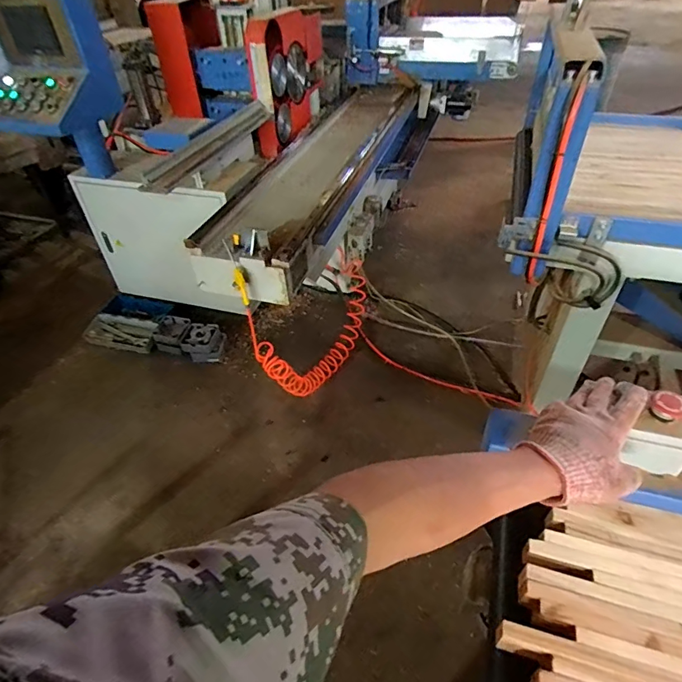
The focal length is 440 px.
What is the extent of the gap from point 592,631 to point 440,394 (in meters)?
1.509

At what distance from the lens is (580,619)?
1.565ft

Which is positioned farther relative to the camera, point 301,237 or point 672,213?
point 301,237

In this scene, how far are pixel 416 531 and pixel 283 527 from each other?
0.130 metres

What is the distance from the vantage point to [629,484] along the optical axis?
0.482m

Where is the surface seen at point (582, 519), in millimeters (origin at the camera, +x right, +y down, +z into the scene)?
(301, 222, 556)

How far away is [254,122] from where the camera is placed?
1968 mm

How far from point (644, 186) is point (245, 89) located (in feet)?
6.354

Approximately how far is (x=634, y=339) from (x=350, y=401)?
110.4 cm

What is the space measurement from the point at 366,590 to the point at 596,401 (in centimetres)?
116.1

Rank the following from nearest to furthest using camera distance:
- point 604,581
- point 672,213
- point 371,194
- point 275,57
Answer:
point 604,581 → point 672,213 → point 275,57 → point 371,194

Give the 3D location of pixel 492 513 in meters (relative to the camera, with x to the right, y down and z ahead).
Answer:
(0.141, 0.161, 0.415)

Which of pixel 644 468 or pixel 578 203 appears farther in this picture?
pixel 578 203

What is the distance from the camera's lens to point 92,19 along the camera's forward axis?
1.799 m

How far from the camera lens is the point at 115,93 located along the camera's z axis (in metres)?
1.895

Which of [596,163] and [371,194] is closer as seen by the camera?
[596,163]

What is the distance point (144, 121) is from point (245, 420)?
4.962ft

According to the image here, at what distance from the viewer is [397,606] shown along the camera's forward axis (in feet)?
4.563

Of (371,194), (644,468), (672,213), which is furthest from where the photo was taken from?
(371,194)

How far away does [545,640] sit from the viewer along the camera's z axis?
0.468m

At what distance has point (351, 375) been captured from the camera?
1.999 metres

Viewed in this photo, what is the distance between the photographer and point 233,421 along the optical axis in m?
1.858

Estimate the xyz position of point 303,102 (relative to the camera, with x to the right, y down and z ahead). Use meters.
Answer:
(-0.200, -1.263, 2.358)
